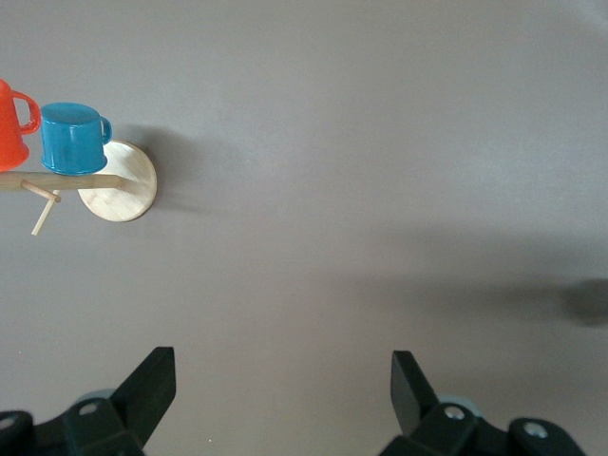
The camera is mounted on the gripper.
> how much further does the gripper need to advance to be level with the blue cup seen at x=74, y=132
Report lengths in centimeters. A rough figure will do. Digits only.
29
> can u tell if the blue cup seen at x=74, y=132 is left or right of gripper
left
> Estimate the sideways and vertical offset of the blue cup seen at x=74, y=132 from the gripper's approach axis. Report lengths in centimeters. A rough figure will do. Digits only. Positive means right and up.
[-27, 16]
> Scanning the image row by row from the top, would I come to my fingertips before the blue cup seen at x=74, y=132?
no
